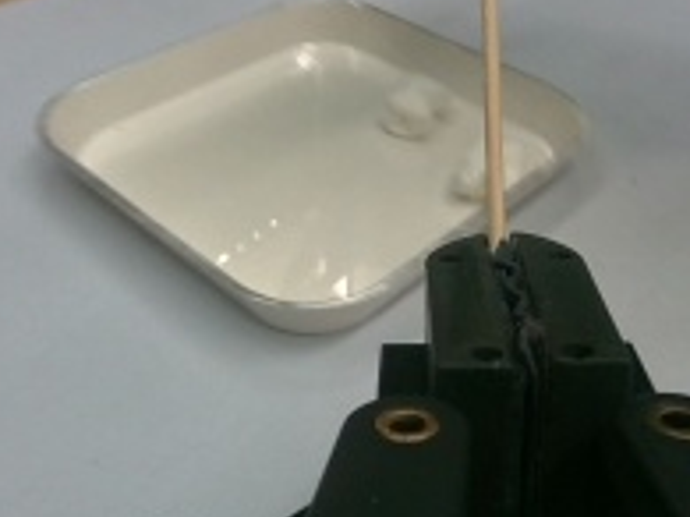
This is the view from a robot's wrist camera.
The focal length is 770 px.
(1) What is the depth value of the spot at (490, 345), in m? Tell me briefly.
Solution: Estimated at 0.080 meters.
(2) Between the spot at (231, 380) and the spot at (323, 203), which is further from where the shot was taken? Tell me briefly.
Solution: The spot at (323, 203) is farther.
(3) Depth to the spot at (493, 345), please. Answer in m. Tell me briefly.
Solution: Roughly 0.080 meters from the viewpoint.
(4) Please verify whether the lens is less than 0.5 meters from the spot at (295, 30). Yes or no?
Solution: Yes.
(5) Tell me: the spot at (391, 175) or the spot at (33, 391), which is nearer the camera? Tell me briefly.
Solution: Closer: the spot at (33, 391)
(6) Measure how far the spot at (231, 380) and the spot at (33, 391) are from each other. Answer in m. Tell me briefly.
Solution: Roughly 0.051 meters in a straight line.
